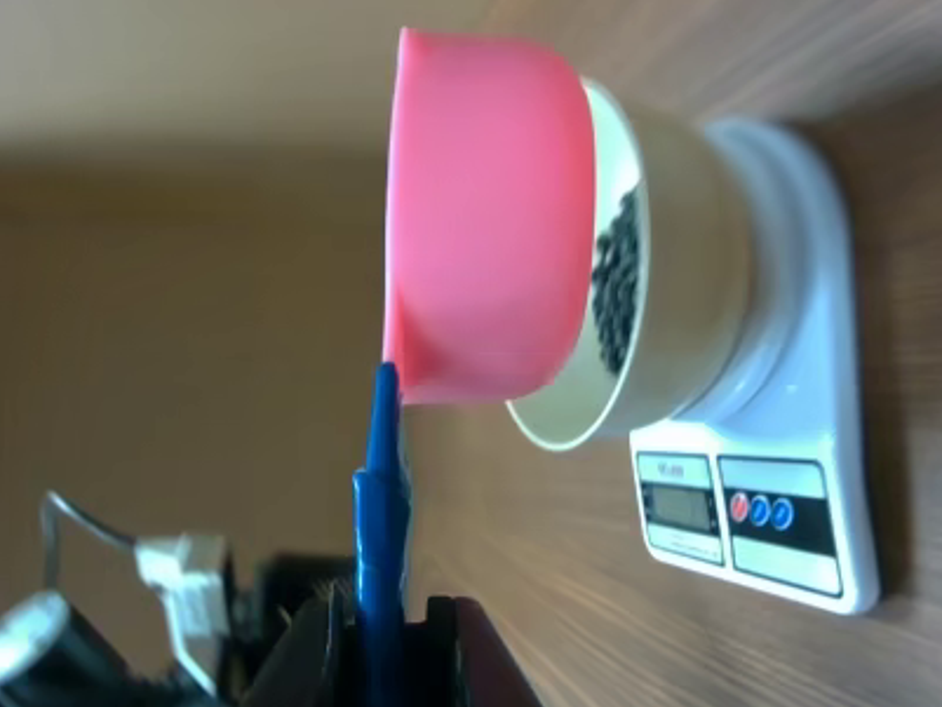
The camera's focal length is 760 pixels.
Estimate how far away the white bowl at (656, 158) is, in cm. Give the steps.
True span ~ 13.0 cm
Edges: (609, 434), (683, 124)
Apparent span = sqrt((683 - 609)**2 + (434 - 124)**2) = 319 px
Distance = focal length * true span / apparent span = 760 * 13.0 / 319 = 31.0 cm
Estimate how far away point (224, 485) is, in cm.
105.1
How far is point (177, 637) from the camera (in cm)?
39.4
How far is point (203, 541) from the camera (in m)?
0.401
